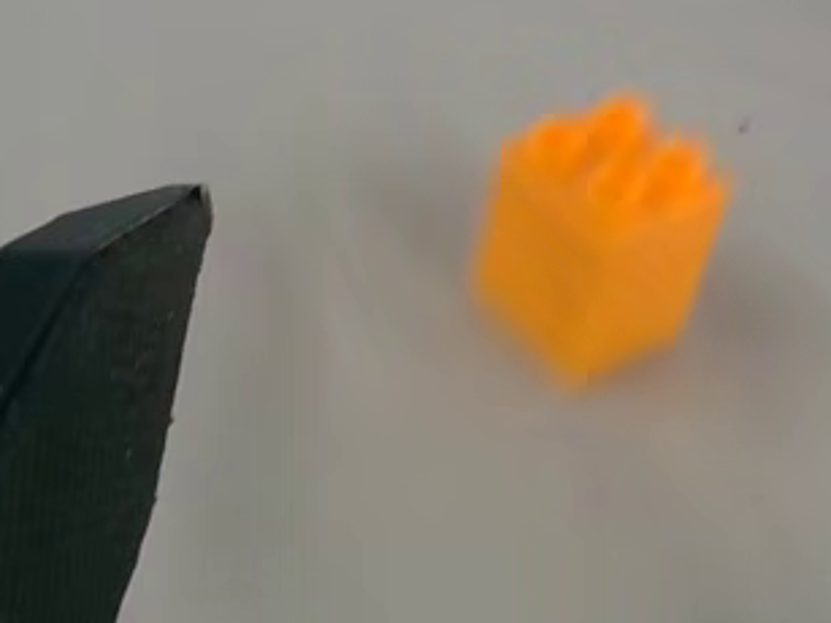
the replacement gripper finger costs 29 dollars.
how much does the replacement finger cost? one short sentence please it costs 29 dollars.
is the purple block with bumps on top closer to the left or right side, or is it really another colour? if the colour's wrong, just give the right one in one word orange
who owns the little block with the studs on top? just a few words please can't tell from the photo
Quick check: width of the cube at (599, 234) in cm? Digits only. 4.6
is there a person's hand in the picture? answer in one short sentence no, there's no hand in view.
